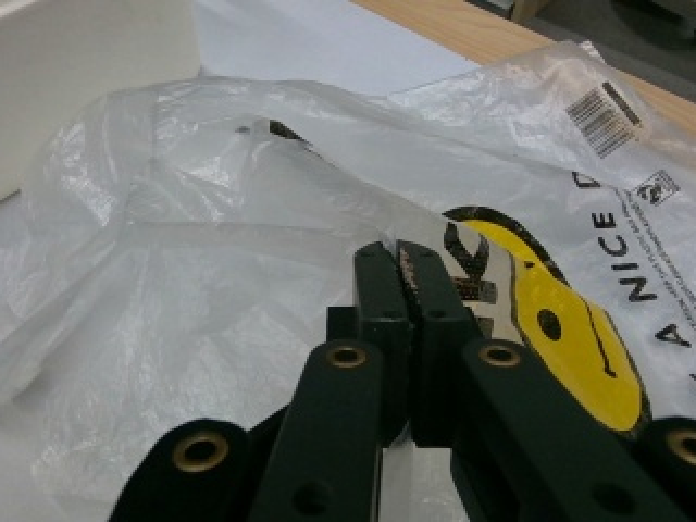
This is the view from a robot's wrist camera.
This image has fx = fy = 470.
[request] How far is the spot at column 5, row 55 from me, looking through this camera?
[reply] 209 millimeters
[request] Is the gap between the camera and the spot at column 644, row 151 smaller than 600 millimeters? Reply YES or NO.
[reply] YES
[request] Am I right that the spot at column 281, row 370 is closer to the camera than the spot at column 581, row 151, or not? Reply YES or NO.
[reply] YES
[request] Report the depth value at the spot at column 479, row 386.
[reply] 66 millimeters
